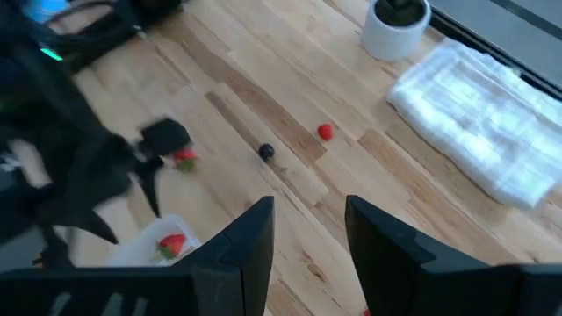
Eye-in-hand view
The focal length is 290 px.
In gripper coordinates, how is the red strawberry at <170, 245> offset from the fingertips?
a) 17.5 centimetres to the left, 19.8 centimetres up, 23.6 centimetres forward
b) 17.5 centimetres to the right, 19.8 centimetres down, 23.6 centimetres forward
c) 17.5 centimetres to the left, 19.8 centimetres down, 23.6 centimetres forward
d) 17.5 centimetres to the right, 19.8 centimetres up, 23.6 centimetres forward
c)
